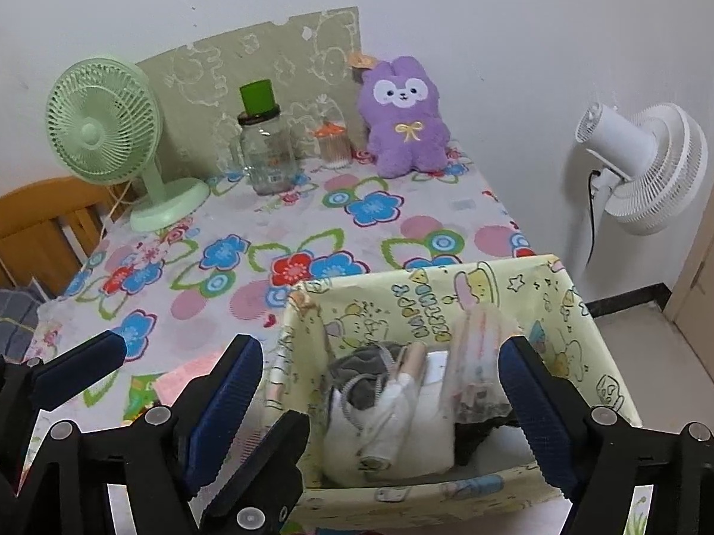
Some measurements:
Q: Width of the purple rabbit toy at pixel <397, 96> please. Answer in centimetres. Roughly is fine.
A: About 12 centimetres.
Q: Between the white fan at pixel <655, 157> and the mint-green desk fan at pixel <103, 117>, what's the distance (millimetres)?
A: That's roughly 929 millimetres.
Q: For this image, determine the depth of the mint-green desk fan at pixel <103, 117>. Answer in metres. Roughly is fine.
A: Its depth is about 0.39 metres.
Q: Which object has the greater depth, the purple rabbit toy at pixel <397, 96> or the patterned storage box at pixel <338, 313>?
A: The purple rabbit toy, by depth.
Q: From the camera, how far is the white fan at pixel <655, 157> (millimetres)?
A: It's about 535 millimetres away.
